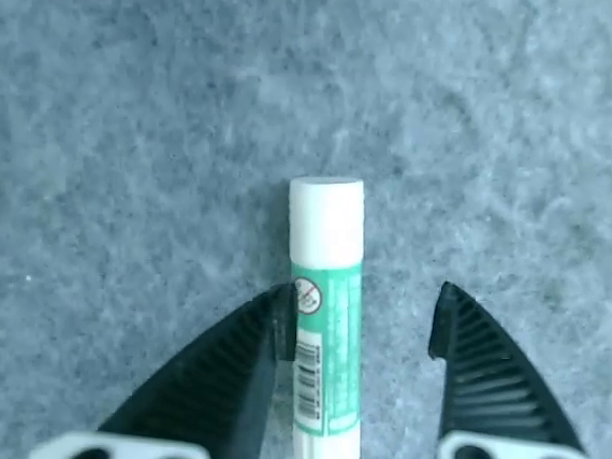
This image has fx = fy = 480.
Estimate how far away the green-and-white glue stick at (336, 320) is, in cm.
12.6
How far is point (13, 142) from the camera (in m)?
0.131
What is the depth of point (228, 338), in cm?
10.2
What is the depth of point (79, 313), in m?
0.141
